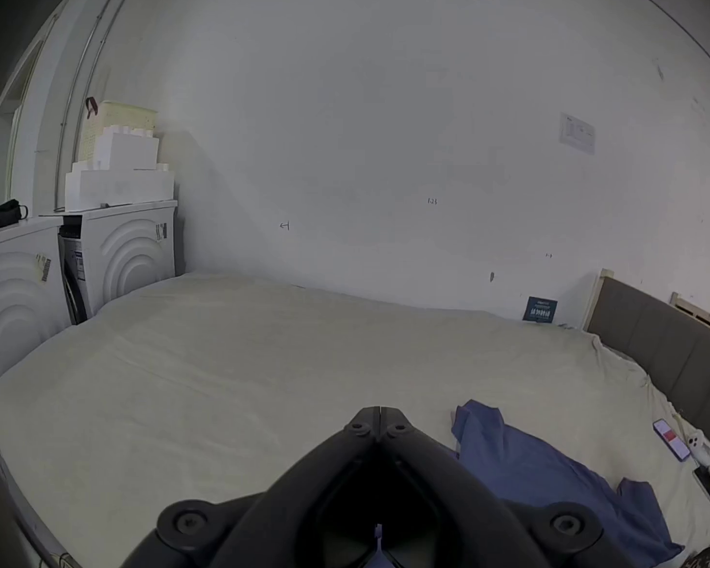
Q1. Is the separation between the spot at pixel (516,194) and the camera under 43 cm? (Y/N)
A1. N

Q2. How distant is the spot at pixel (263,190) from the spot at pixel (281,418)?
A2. About 105.2 cm apart.

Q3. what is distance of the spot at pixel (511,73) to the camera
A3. The spot at pixel (511,73) sits about 87.3 cm away.

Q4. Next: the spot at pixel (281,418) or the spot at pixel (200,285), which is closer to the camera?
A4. Looks like the spot at pixel (281,418).

